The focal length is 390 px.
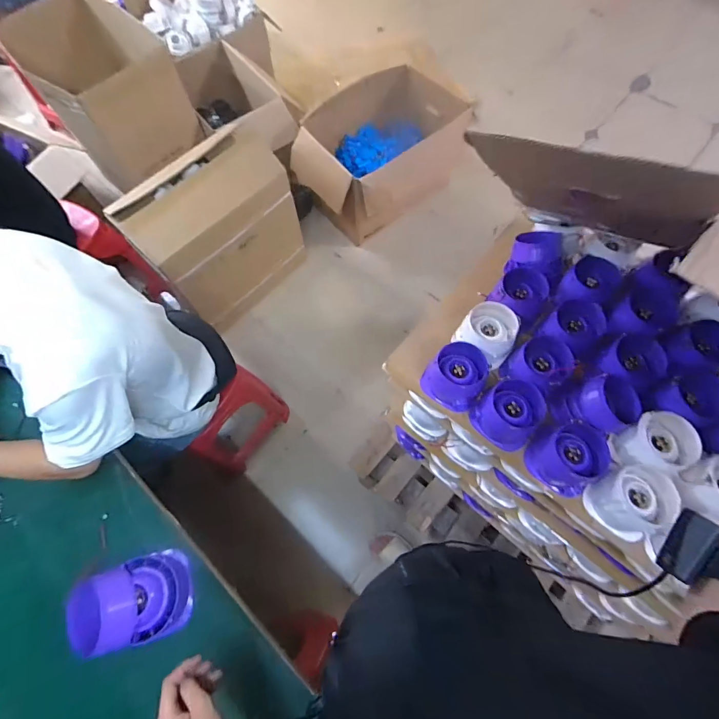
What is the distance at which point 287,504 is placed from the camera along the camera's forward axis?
60.69 inches

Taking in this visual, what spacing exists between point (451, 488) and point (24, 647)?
1.07 meters

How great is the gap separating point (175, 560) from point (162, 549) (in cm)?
3.6

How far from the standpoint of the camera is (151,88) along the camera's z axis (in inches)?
55.36

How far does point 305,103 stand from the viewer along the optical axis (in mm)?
2320

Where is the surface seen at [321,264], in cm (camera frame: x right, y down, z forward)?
(-17.5, -43.6, 178.4)

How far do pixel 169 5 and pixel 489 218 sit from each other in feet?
5.80

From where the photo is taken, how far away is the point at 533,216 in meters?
0.96

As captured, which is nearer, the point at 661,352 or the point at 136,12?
the point at 661,352

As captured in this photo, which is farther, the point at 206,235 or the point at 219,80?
the point at 219,80

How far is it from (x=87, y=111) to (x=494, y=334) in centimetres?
153.0

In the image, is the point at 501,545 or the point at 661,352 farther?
the point at 501,545

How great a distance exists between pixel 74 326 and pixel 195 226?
0.77 meters

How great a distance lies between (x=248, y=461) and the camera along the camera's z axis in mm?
1533

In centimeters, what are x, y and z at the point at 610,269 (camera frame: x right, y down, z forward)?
(61.0, -21.9, 94.8)

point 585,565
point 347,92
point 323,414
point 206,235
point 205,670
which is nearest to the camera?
point 205,670

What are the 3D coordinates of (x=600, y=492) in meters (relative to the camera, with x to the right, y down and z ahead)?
(0.489, 0.269, 0.790)

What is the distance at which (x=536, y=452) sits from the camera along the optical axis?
0.85m

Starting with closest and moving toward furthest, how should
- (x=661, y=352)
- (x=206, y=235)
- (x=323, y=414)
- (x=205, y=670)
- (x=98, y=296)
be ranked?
(x=205, y=670) < (x=98, y=296) < (x=661, y=352) < (x=206, y=235) < (x=323, y=414)

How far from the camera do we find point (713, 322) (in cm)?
90.8

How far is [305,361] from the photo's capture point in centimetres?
165.2

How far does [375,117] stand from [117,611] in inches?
78.56

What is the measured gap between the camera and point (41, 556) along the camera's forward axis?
28.20 inches
